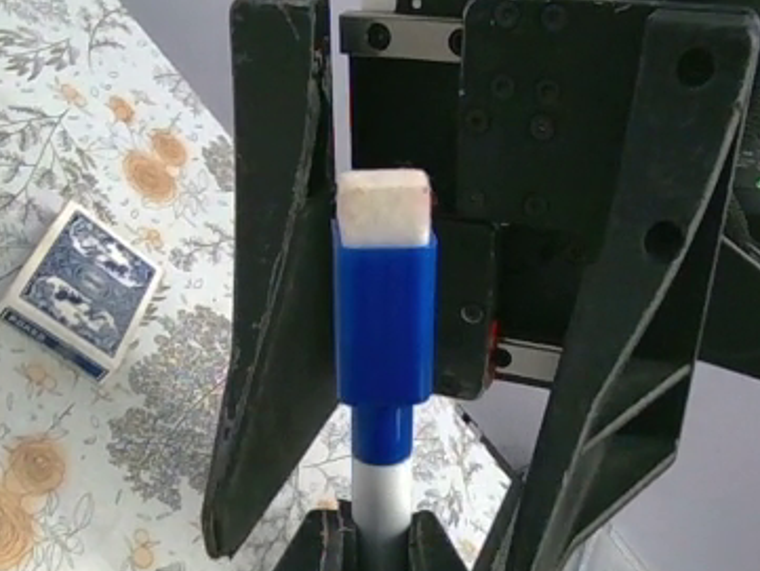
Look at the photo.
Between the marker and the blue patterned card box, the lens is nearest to the marker.
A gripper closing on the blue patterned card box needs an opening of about 6.4 centimeters.
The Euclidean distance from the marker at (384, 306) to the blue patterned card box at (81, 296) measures 39.5 centimeters.
